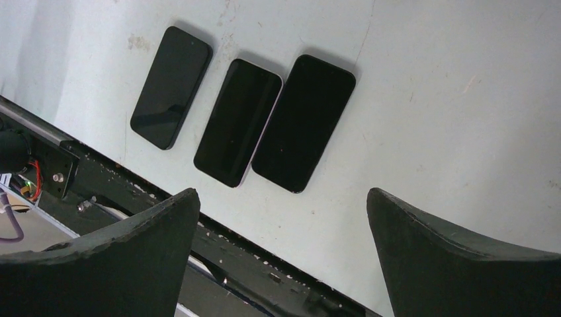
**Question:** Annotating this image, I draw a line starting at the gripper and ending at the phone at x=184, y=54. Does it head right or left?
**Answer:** left

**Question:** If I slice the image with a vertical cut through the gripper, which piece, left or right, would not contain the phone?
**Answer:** right

